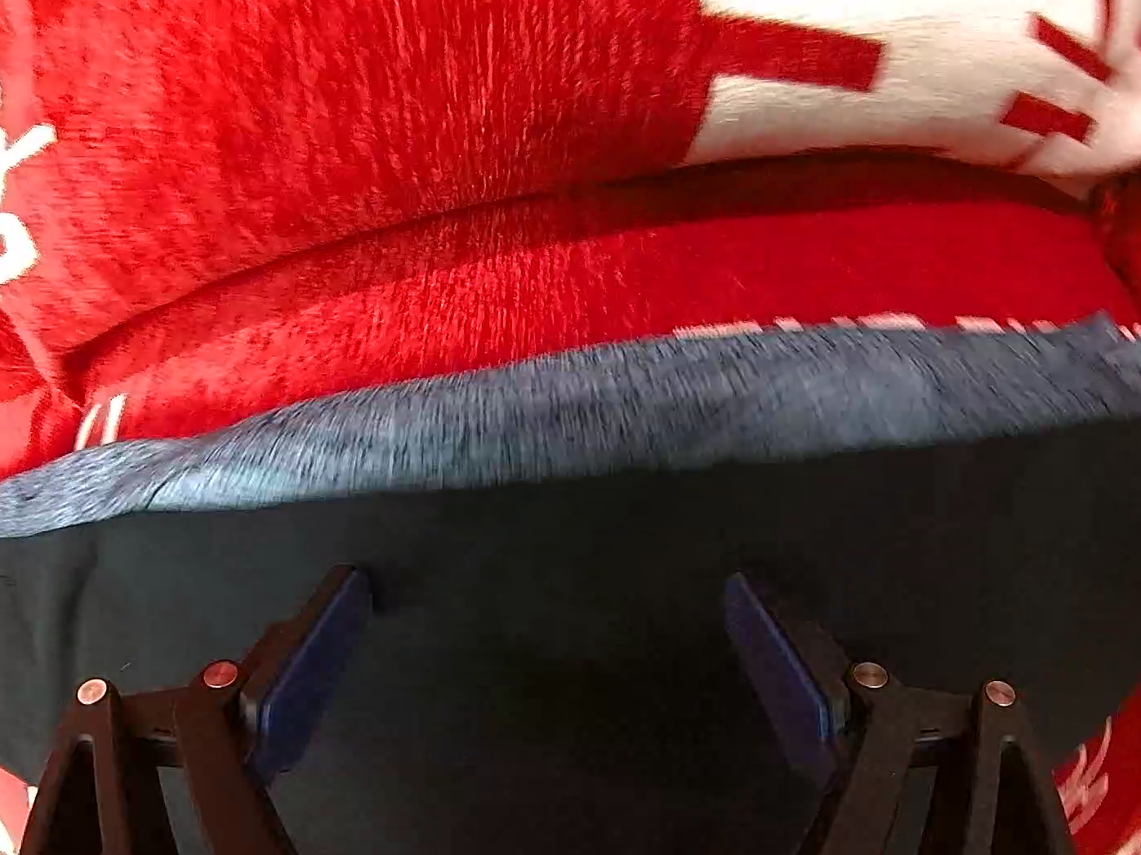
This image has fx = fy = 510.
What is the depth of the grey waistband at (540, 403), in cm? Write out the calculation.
Actual size ≈ 3.5 cm
Edge pixels: (536, 358), (548, 479)
Size in pixels = √((548 − 536)² + (479 − 358)²) = 122 px
Depth = focal length × actual size ÷ size in pixels = 510 × 3.5 ÷ 122 = 14.6 cm
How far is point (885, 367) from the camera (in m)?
0.13
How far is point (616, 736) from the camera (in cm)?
10.7
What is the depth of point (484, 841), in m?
0.10
